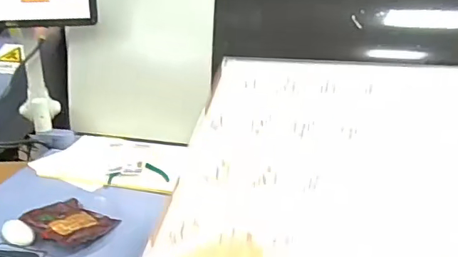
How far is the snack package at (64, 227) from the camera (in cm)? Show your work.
Edge pixels: (19, 217), (119, 221)
Physical size ≈ 18.1 cm
Size in pixels = √((119 − 19)² + (221 − 217)²) = 100 px
Focal length ≈ 460 px
Depth = focal length × physical size ÷ size in pixels = 460 × 18.1 ÷ 100 = 83.3 cm
